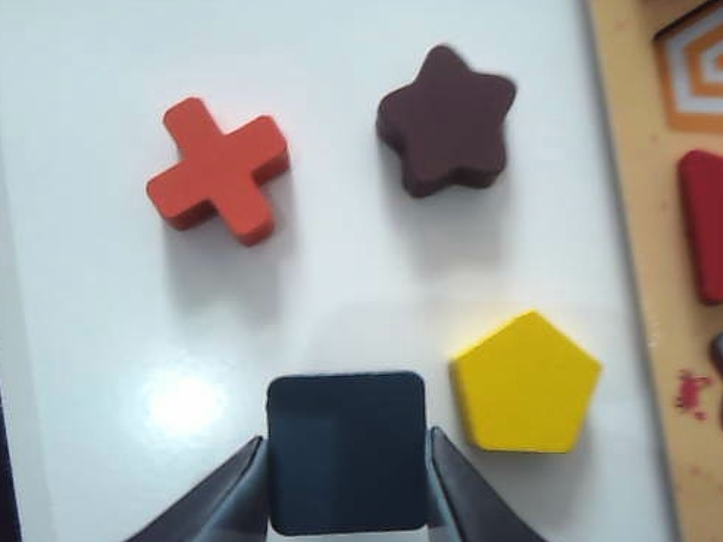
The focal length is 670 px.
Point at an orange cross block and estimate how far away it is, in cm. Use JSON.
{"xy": [219, 169], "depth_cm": 15.4}
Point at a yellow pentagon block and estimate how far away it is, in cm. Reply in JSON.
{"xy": [525, 384], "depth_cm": 15.8}
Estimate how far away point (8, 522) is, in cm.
20.1
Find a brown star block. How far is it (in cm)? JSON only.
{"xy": [448, 119], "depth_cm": 15.9}
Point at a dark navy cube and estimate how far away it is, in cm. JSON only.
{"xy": [344, 451], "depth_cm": 13.2}
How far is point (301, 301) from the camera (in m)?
0.168
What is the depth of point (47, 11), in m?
0.169
